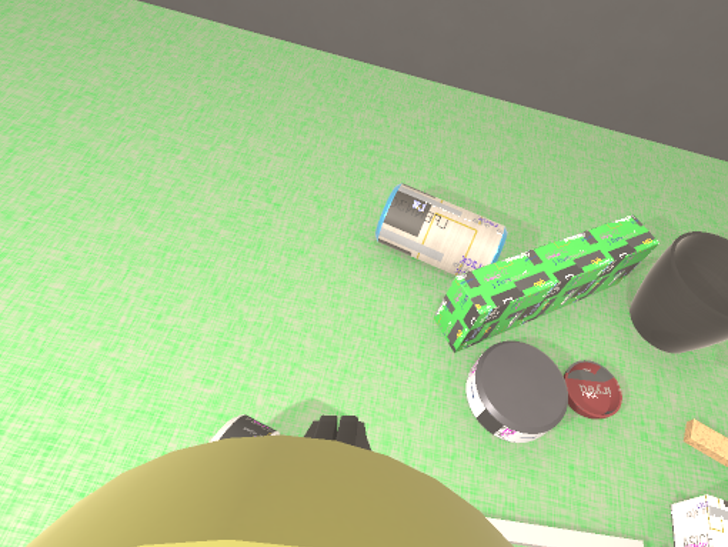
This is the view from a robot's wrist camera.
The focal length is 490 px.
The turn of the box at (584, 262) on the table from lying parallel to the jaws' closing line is 28°.
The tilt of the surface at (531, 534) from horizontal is 0°.
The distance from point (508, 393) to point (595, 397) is 11 centimeters.
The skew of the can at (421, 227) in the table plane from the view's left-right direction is 23°.
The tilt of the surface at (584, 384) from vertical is 90°.
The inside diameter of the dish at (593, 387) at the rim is 5 centimeters.
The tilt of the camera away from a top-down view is 35°.
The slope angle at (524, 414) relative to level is 0°.
